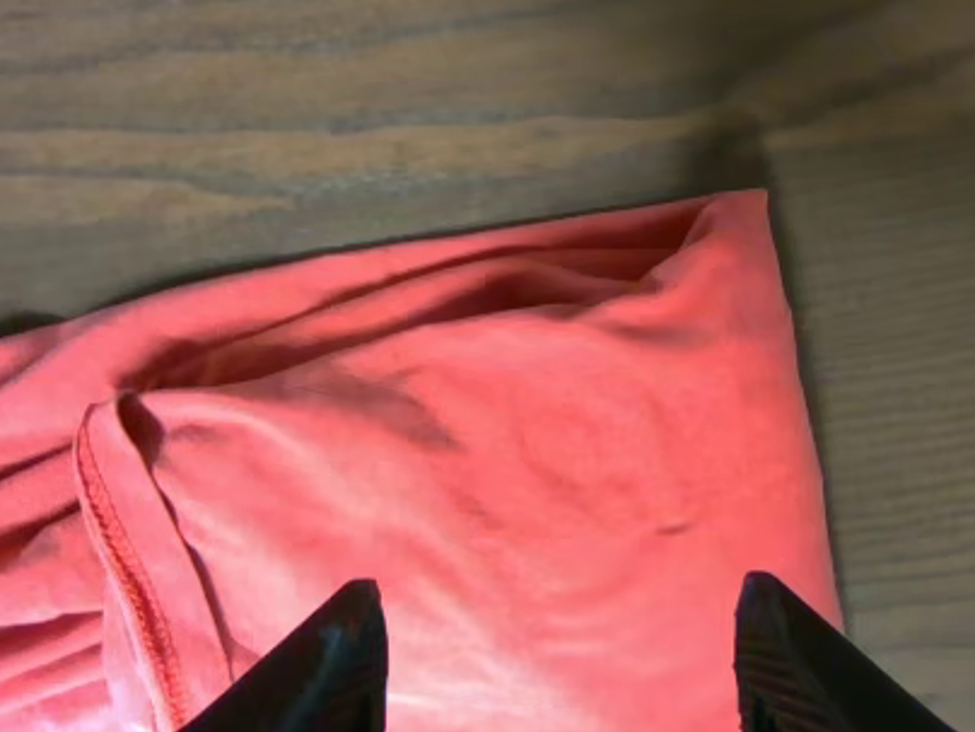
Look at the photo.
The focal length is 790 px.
how far r the fingers from the red cloth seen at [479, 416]
Report lengths in mm. 142 millimetres
